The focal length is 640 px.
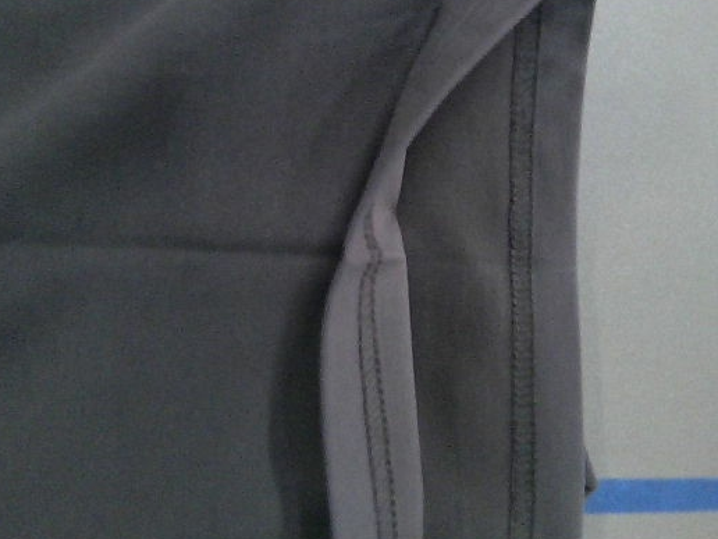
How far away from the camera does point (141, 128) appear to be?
172 mm

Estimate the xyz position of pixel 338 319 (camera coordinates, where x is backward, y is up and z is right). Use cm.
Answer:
(-17.1, -1.3, -0.5)

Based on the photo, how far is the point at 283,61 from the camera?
0.592ft

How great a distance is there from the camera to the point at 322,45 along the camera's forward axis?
0.598ft

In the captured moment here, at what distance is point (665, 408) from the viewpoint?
0.188m

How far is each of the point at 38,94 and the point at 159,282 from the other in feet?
0.190

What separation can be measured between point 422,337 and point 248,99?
8.1 cm

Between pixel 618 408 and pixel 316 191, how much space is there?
0.354 ft

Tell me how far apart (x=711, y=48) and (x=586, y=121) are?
0.052 m

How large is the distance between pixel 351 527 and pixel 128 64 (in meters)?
0.134

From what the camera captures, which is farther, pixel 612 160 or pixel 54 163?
pixel 612 160

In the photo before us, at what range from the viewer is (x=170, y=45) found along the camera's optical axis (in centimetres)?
17.2

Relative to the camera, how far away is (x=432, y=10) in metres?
0.187

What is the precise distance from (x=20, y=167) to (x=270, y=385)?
0.275ft

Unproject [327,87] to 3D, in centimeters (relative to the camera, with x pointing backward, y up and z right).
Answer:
(-18.2, 5.2, -0.9)

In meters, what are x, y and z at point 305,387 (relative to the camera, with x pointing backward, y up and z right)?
(-0.174, -0.031, -0.014)

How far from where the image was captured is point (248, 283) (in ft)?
0.571

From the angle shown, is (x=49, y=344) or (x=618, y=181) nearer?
(x=49, y=344)

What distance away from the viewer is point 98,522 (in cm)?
16.6

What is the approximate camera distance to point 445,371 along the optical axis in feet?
0.581

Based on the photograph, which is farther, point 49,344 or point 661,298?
point 661,298
